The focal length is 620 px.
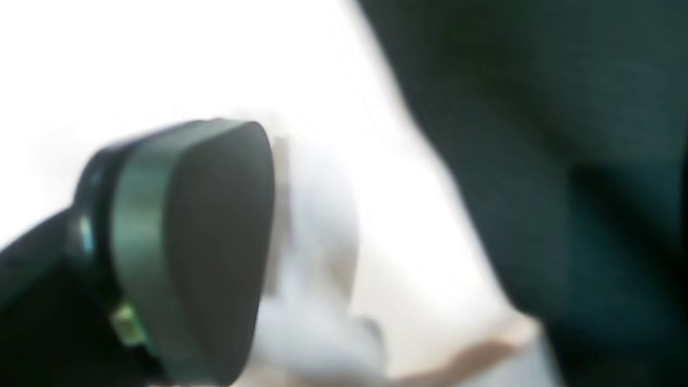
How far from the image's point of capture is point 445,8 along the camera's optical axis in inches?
4.71

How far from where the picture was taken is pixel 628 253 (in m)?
0.090

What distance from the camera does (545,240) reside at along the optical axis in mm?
96

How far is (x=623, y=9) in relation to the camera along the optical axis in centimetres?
10.8

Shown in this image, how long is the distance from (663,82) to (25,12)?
13.9 centimetres

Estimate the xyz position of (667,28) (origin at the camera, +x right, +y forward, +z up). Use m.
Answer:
(0.059, 0.105, 0.031)

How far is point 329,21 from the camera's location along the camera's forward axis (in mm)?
129

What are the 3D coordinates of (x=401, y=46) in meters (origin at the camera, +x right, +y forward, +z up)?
(0.012, 0.123, 0.029)

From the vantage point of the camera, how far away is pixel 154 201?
2.85 inches

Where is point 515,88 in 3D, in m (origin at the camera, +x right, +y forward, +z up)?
(0.032, 0.113, 0.020)

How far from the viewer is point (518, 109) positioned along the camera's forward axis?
111 millimetres

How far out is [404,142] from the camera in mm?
110

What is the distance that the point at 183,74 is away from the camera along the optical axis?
14.1 cm
